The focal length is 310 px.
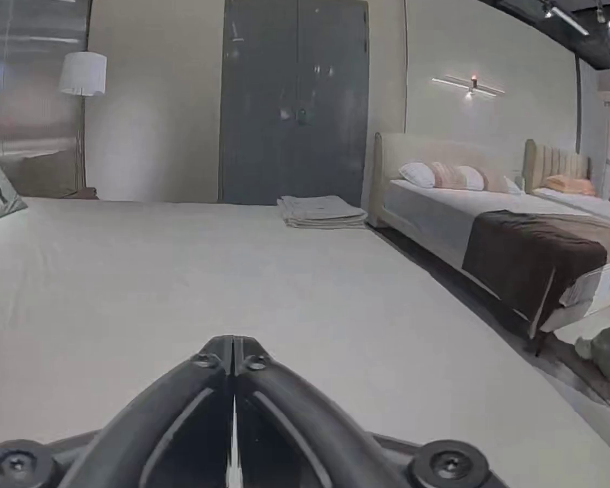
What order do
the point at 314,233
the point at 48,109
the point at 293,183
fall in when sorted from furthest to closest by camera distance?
the point at 293,183 → the point at 48,109 → the point at 314,233

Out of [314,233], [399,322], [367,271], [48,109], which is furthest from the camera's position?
[48,109]

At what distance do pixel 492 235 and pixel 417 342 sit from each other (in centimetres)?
134.9

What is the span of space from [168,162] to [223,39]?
129.7 centimetres

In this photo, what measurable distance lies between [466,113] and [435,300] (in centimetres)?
330.5

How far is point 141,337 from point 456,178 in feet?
9.46

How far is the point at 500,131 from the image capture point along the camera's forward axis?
3264 millimetres

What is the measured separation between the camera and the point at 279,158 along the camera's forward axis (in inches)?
112.46

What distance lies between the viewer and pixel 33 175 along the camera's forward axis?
1.58m

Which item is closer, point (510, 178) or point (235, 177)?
point (235, 177)

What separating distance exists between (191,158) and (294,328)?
2.56 m

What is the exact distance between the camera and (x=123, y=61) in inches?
86.32

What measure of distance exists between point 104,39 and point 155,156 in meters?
1.33

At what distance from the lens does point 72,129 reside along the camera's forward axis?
6.716 feet

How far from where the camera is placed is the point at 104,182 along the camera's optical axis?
2.52 m

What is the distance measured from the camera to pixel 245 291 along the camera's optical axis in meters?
0.62

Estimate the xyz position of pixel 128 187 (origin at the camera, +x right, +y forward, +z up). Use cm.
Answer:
(-169.0, 259.7, 51.8)

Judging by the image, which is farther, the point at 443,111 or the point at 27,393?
the point at 443,111

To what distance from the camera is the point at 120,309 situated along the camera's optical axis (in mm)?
477

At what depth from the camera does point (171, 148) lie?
101.83 inches

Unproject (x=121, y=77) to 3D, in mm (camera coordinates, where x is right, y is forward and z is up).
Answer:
(-1680, 2238, 1555)

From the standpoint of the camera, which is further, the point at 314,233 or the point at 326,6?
the point at 326,6

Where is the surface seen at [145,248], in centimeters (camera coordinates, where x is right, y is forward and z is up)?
(-42.5, 75.5, -1.9)
